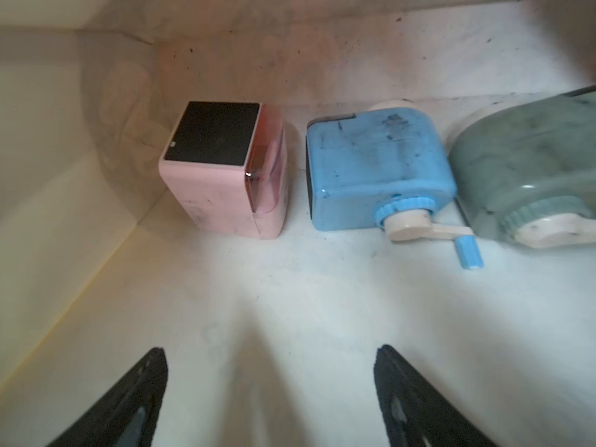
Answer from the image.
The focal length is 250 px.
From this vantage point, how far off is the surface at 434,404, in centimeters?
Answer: About 7.2 centimeters.
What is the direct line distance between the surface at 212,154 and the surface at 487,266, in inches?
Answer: Just about 6.9 inches.
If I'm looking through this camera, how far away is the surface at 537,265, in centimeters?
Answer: It's about 16.3 centimeters away.
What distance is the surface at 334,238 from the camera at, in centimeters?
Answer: Its depth is about 18.2 centimeters.
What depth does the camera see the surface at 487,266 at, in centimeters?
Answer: Looks like 16.4 centimeters.
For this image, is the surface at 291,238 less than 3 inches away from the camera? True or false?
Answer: false
